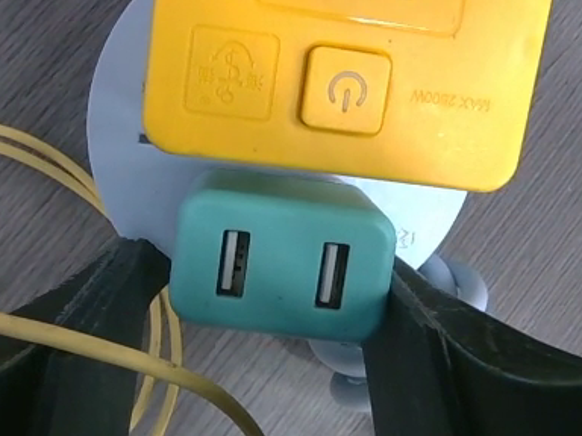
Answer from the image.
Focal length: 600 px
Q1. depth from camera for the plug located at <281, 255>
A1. Around 108 mm

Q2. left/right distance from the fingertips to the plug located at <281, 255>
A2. Right: 6 mm

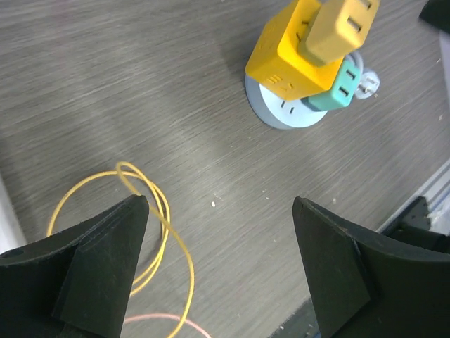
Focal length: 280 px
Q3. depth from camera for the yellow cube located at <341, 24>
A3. Around 178 mm

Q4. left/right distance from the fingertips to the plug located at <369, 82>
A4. Right: 191 mm

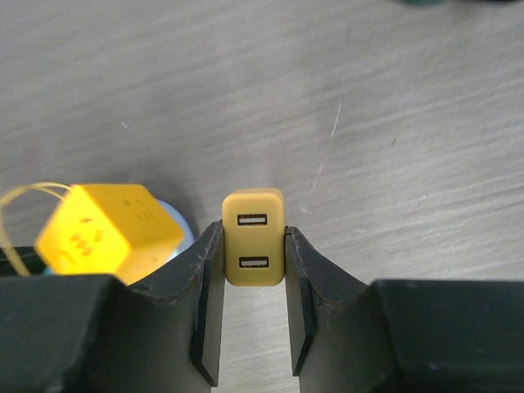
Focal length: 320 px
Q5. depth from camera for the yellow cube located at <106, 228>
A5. Around 189 mm

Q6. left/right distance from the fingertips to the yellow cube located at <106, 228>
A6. Left: 90 mm

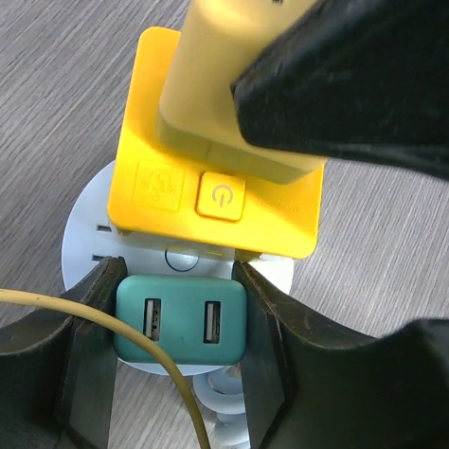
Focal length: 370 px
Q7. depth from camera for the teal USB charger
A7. Around 110 mm

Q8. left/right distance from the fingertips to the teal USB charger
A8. Right: 5 mm

